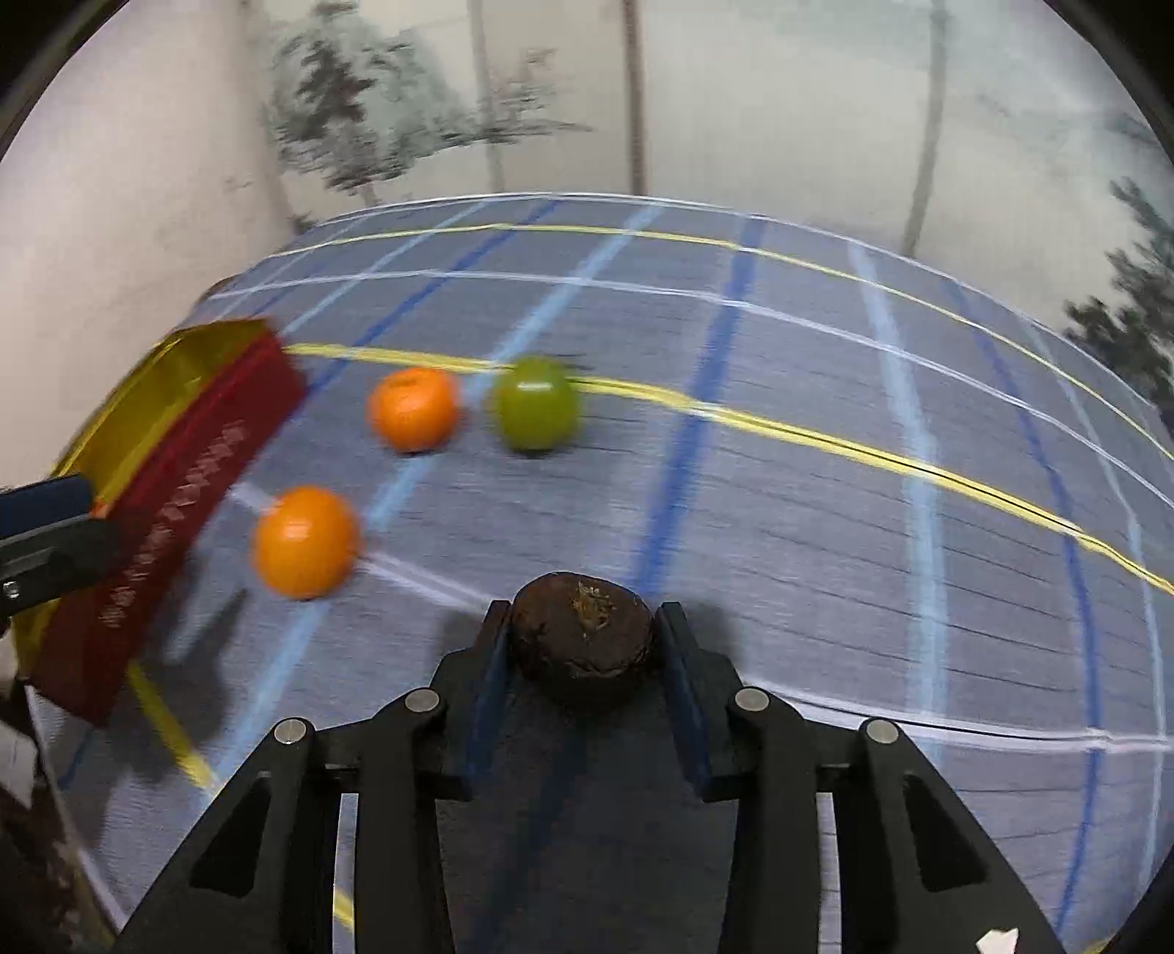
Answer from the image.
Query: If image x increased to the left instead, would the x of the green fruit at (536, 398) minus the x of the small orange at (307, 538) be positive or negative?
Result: Negative.
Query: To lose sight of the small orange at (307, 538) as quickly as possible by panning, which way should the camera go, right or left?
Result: Right.
